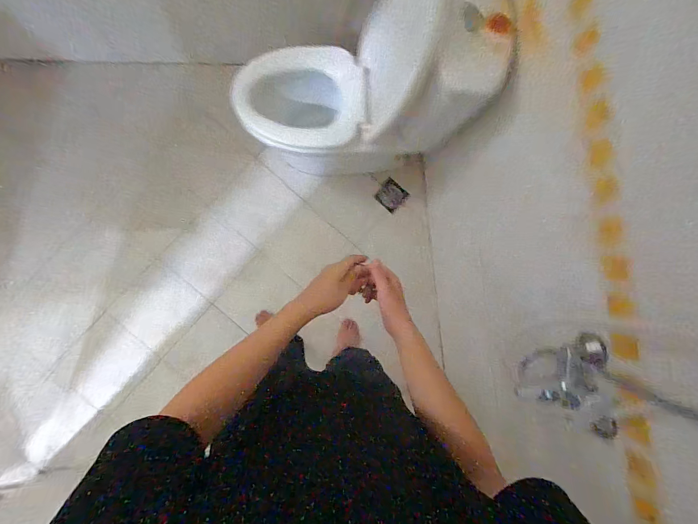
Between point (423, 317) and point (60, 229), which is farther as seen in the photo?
point (423, 317)

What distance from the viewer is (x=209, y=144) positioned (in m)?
1.290

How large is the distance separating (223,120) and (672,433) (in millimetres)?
1507

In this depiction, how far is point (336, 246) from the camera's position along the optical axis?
59.94 inches

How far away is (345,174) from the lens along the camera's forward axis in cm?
140.7

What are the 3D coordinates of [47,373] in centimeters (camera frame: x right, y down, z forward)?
(-113.9, 42.1, 121.5)

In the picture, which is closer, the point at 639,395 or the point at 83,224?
the point at 639,395

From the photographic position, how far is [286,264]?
4.928 feet

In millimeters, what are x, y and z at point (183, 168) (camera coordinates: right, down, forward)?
(-658, -372, 1280)

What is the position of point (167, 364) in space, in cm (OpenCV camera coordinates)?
(-71.3, 40.1, 126.4)

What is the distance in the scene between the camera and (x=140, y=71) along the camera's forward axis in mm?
1073

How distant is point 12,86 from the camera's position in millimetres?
864

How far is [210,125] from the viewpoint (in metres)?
1.264

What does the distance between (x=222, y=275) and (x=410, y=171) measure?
3.092 feet

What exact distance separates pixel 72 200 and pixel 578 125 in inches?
59.59

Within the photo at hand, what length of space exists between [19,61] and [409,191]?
1.312 m

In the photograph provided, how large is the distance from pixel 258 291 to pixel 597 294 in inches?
48.41

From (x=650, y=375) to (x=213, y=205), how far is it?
55.98 inches

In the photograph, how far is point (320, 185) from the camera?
1.422 metres

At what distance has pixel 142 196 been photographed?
4.120ft

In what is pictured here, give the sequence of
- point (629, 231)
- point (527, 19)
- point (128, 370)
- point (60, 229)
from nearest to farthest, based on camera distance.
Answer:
point (629, 231), point (527, 19), point (60, 229), point (128, 370)

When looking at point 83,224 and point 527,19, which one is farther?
point 83,224

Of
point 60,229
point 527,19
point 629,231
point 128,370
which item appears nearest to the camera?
point 629,231
